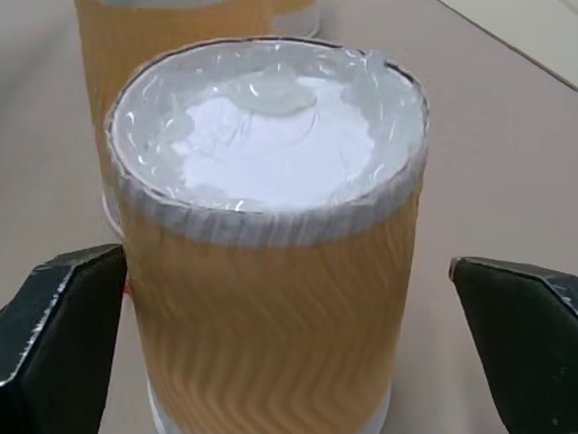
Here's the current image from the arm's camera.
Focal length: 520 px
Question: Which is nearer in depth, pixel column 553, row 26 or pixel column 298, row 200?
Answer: Pixel column 298, row 200.

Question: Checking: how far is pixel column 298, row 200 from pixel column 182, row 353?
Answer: 3.8 cm.

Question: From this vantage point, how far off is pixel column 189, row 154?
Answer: 8.3 cm.

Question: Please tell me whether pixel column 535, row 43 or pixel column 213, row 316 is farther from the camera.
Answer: Pixel column 535, row 43.

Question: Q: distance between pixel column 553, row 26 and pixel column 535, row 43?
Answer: 2.6 cm.

